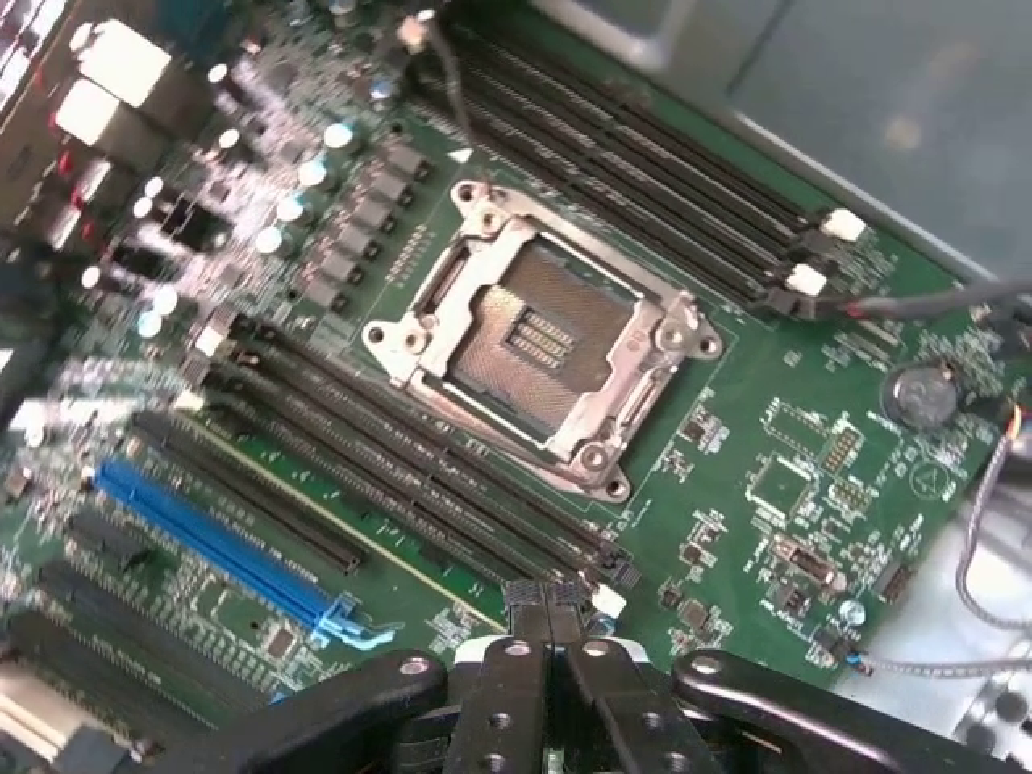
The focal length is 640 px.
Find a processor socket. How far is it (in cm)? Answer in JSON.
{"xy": [542, 342], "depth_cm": 21.0}
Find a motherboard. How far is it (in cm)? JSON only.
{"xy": [403, 353], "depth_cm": 20.9}
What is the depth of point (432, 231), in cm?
21.3
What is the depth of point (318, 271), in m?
0.21
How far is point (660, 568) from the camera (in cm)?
21.0
